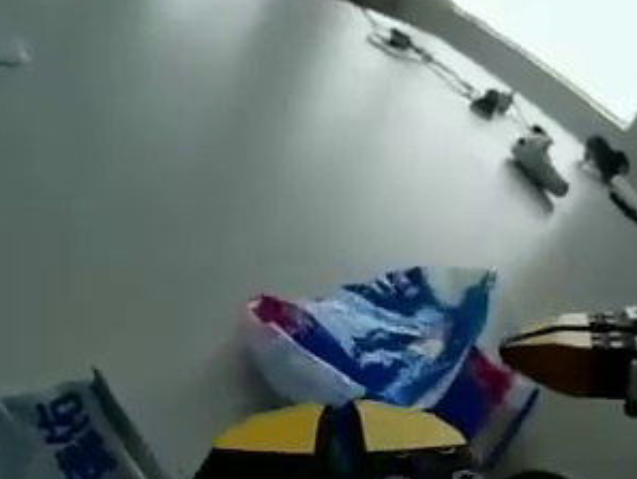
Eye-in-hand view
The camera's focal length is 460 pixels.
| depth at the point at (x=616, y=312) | 0.201 m. |
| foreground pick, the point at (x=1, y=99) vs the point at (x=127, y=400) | The point at (x=127, y=400). |
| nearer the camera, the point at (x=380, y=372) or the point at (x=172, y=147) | The point at (x=380, y=372). |
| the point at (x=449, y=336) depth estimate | 0.185 m. |
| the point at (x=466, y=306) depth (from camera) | 0.203 m. |
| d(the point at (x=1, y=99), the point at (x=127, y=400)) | 0.196 m. |
